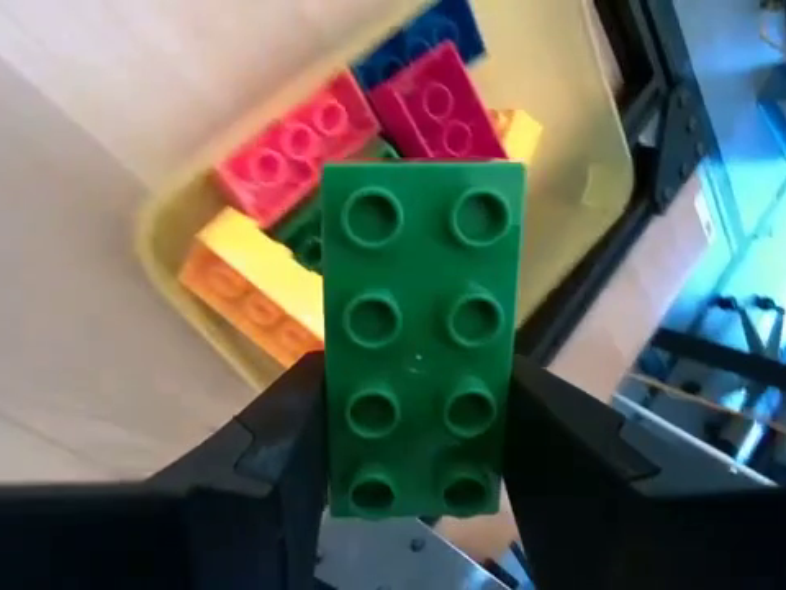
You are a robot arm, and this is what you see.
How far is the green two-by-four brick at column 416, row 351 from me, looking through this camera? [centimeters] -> Depth: 8.8 centimeters.
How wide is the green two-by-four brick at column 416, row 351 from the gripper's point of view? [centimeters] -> Something like 3.1 centimeters.
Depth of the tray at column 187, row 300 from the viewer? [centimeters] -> Its depth is about 21.4 centimeters.
